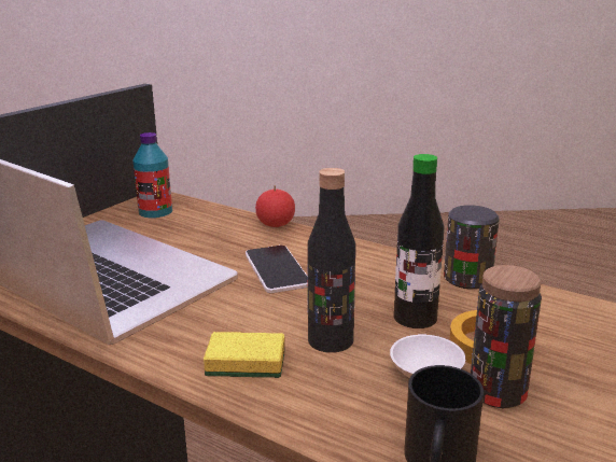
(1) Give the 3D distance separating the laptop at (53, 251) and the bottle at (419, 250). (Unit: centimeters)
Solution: 46.6 cm
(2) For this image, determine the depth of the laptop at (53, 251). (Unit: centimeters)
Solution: 84.0 cm
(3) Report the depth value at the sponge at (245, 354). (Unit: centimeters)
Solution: 78.7 cm
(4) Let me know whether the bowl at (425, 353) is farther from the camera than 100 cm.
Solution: nope
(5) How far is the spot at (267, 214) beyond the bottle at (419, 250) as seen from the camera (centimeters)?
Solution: 33.4 cm
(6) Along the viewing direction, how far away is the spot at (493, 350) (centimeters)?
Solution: 70.3 cm
